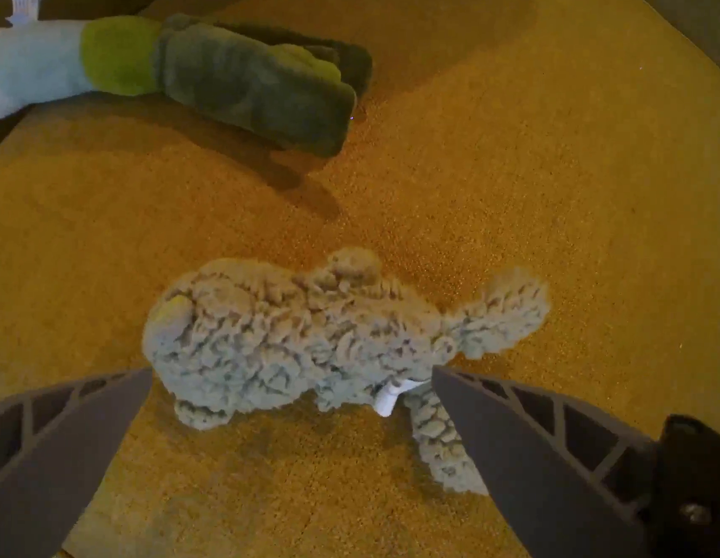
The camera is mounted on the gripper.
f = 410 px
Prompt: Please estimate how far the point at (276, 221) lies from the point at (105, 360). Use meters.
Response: They're about 0.101 meters apart.

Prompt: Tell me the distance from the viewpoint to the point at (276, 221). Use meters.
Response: About 0.196 meters from the camera.

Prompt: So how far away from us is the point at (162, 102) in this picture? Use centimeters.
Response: I'd estimate 20.4 centimeters.

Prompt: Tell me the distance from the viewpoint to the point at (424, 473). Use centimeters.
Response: Roughly 17.7 centimeters.

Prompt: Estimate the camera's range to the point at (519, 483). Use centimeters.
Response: Somewhere near 8.0 centimeters.

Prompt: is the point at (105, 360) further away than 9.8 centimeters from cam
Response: Yes

